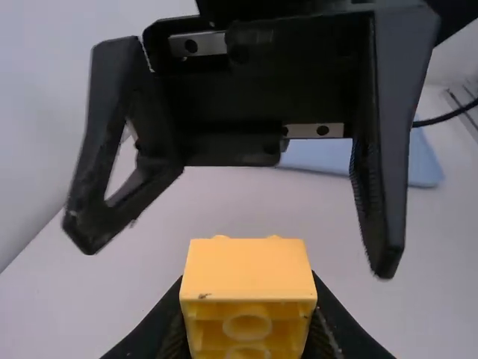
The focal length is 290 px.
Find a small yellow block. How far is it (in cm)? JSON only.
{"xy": [248, 295], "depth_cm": 6.6}
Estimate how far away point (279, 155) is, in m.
0.142
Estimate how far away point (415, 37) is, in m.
0.086
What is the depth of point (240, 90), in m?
0.129
